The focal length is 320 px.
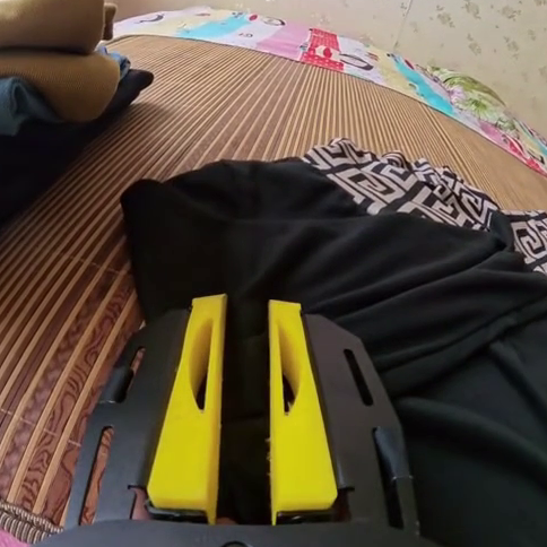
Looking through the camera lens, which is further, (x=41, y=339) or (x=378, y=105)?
(x=378, y=105)

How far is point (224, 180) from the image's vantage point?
9.49 inches

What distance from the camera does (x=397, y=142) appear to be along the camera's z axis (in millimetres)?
445

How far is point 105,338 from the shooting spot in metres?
0.152

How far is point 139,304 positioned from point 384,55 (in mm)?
1433

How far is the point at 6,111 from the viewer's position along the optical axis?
4.00 inches

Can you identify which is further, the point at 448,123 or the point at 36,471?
the point at 448,123

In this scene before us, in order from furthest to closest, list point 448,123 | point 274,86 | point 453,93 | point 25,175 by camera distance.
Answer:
point 453,93 → point 448,123 → point 274,86 → point 25,175

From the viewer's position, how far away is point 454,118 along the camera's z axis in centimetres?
72.3

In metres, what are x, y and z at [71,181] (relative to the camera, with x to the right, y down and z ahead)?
(-0.167, -0.082, 0.232)

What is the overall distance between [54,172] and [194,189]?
0.408 ft

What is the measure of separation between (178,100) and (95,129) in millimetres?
144

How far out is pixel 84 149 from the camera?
0.264 meters

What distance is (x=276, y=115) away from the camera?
404mm

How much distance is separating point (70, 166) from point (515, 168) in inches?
33.78

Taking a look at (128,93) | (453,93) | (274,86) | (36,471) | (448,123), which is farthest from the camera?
(453,93)

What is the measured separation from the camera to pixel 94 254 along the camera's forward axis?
7.34 inches

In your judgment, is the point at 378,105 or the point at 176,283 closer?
the point at 176,283

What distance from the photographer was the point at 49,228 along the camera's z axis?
193 mm

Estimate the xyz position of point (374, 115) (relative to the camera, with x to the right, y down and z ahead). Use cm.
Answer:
(17.6, -27.4, 50.8)

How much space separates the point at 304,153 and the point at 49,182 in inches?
9.94

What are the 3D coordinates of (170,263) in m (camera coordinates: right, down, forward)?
(-0.062, -0.006, 0.186)

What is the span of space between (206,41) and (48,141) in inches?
26.55
